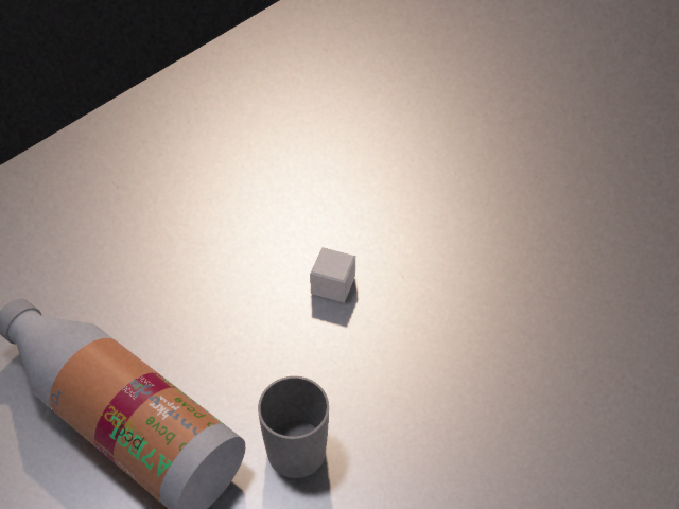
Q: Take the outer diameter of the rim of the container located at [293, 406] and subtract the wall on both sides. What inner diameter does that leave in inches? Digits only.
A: 1.6
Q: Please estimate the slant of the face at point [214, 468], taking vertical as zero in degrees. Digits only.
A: 0
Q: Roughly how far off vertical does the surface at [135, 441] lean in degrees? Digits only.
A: 52
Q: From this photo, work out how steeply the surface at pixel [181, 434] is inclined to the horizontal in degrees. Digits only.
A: 2
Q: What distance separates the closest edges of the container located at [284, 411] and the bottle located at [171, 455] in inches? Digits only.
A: 0.5
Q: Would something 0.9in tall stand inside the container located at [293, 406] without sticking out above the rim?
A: Yes
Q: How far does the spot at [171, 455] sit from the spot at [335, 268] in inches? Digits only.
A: 7.8
